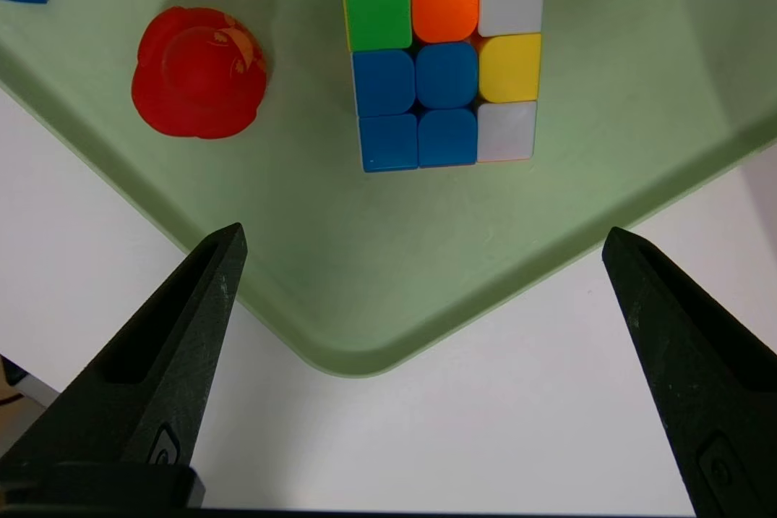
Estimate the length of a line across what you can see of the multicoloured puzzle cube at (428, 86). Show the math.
True span ≈ 5.5 cm
Endpoints: (355, 86), (538, 86)
Span in the image = 538 - 355 = 183 px
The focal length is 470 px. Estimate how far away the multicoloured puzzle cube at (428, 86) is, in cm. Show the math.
Distance = focal length × true span / span in the image = 470 × 5.5 / 183 = 14.1 cm
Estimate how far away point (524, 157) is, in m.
0.149
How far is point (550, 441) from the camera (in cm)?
29.9
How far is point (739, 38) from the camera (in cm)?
18.5
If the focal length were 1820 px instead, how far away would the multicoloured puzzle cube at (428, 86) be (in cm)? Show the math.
Distance = focal length × true span / span in the image = 1820 × 5.5 / 183 = 54.7 cm
